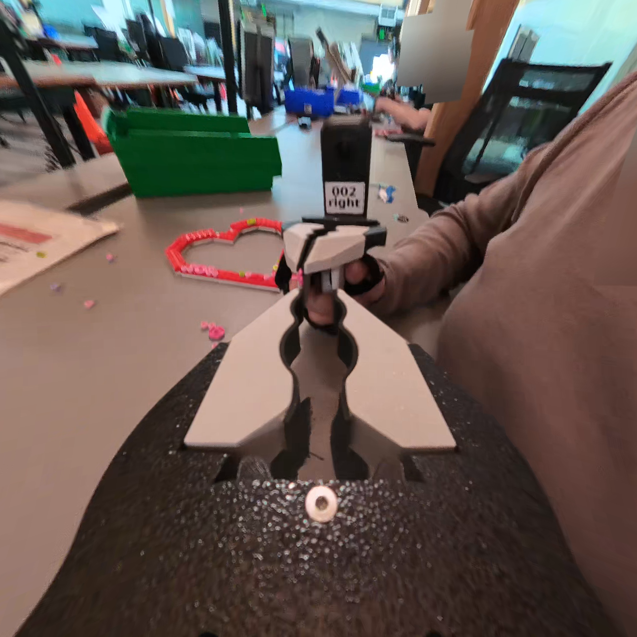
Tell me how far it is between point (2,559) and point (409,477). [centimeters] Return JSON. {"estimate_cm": 23.4}
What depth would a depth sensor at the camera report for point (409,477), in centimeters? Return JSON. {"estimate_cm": 6.1}
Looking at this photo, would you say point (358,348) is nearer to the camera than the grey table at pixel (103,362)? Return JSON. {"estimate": true}
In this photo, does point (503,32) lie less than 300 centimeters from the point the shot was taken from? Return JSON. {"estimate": true}
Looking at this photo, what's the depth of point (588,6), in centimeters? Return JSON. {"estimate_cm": 265.7}
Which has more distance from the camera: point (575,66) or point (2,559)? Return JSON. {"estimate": "point (575,66)"}
